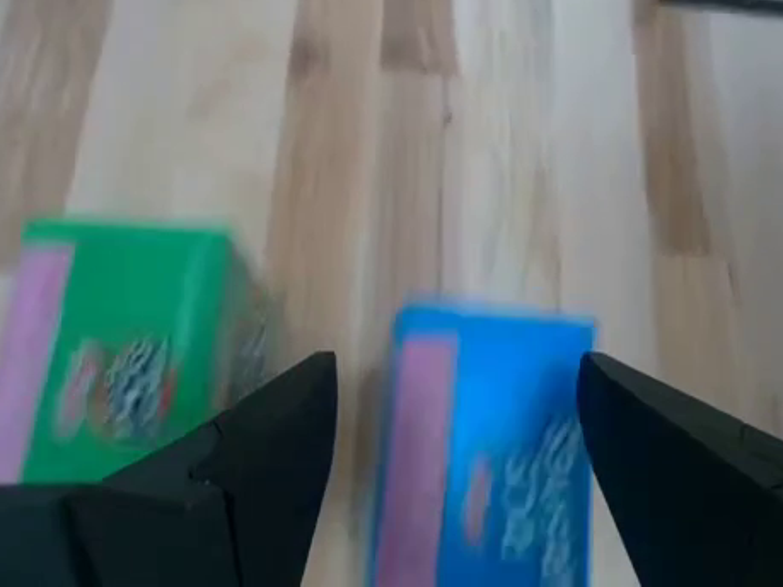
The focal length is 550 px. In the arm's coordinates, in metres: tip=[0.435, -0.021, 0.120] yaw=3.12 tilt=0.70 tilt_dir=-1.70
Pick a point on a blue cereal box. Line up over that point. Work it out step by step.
Blue cereal box: at (483, 466)
Spot straight below the gripper: (459, 378)
Gap right in the picture ≈ 0.004 m
Gap up in the picture ≈ -0.017 m
Picture right, in the arm's axes = (cos(yaw), sin(yaw)) = (cos(3.12), sin(3.12)) = (-1.000, 0.022)
Picture up, in the arm's axes = (-sin(yaw), cos(yaw)) = (-0.022, -1.000)
Move = gap right × picture right + gap up × picture up = 0.004 × (-1.000, 0.022) + (-0.017) × (-0.022, -1.000) = (-0.004, 0.017) m
New position = tip + move = (0.435, -0.021) + (-0.004, 0.017) = (0.431, -0.004) m
Distance to move = √((-0.004)² + 0.017²) = 0.017 m
Already lined up (within 0.02 m)? 0.017 < 0.02, so yes
